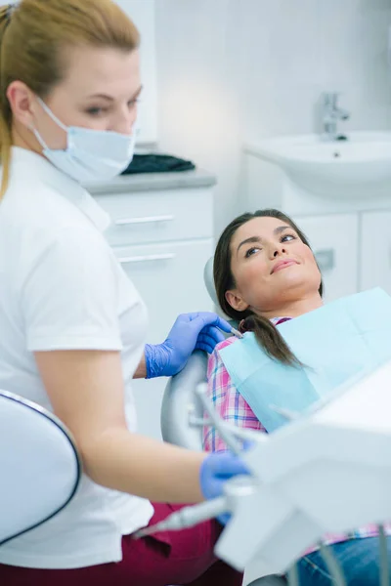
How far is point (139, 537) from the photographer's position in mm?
1137

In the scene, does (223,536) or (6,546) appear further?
(6,546)

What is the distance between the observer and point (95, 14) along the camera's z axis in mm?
1008

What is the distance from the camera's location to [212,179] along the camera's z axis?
2.63 m

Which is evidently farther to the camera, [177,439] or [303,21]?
[303,21]

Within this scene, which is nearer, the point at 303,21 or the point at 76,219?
the point at 76,219

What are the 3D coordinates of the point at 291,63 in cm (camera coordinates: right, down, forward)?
(37, -87, 321)

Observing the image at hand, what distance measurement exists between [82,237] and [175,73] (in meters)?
2.23

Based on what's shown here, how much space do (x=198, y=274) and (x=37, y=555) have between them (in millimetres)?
1687

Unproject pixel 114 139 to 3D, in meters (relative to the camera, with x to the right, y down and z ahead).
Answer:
(-0.10, -0.20, 1.08)

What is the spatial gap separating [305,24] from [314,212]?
0.81 meters

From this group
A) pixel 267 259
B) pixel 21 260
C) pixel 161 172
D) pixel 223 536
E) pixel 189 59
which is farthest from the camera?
pixel 189 59

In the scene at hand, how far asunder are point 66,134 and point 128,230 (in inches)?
61.5

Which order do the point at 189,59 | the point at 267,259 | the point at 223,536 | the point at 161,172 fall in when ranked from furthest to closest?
the point at 189,59 → the point at 161,172 → the point at 267,259 → the point at 223,536

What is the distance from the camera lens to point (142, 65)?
3002mm

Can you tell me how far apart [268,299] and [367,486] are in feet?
3.17

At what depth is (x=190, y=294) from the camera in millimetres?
2746

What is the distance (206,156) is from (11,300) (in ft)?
7.48

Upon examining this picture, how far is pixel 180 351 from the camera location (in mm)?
1518

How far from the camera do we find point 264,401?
4.76ft

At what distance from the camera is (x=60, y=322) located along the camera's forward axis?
96 centimetres

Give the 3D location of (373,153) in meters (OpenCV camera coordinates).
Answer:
(0.65, -0.51, 3.08)

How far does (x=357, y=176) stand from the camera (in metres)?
2.78
